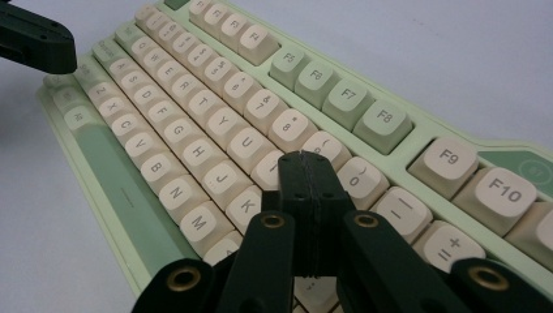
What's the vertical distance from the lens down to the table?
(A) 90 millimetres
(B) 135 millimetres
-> B
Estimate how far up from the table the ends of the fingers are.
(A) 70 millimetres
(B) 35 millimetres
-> B
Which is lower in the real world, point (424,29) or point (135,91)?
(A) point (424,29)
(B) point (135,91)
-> A
